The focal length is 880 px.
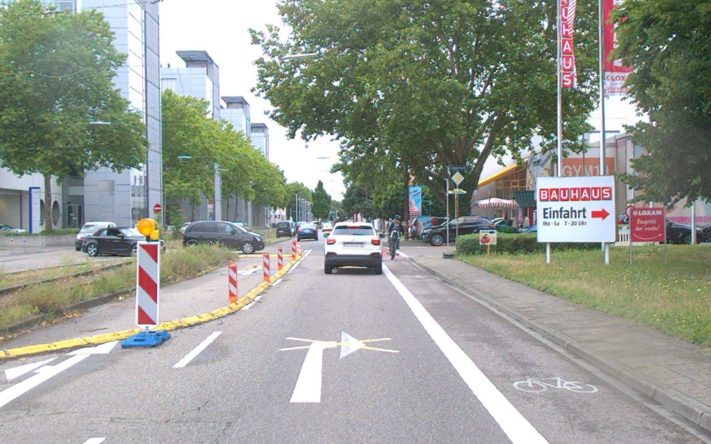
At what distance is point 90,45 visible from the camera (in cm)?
6644

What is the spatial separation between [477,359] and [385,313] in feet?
16.6

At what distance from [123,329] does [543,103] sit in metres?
41.2

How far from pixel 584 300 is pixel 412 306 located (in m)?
3.05

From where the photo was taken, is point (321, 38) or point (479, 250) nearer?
point (479, 250)

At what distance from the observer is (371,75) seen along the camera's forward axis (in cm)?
5223

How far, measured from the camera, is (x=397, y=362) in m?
9.76

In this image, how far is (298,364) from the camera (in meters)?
9.53

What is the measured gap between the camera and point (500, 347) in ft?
36.1

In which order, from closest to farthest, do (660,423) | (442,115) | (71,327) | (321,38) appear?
(660,423) < (71,327) < (442,115) < (321,38)

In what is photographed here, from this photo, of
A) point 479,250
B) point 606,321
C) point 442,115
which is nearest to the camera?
point 606,321

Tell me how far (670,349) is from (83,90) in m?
69.0

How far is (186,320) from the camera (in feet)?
46.5

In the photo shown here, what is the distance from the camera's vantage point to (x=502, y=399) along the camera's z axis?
769cm

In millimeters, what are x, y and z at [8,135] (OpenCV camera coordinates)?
(-25136, -5952, 64010)

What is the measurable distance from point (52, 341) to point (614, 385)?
297 inches

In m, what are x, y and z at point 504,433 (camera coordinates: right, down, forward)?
(1.09, 1.48, 6.39)

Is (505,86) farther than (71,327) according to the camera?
Yes

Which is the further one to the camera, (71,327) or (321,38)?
(321,38)

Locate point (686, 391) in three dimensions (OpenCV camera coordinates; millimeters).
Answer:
(2901, 1413, 7616)

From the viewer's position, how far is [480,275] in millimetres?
23784

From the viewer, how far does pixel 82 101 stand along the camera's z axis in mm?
66503

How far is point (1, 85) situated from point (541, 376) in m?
61.9
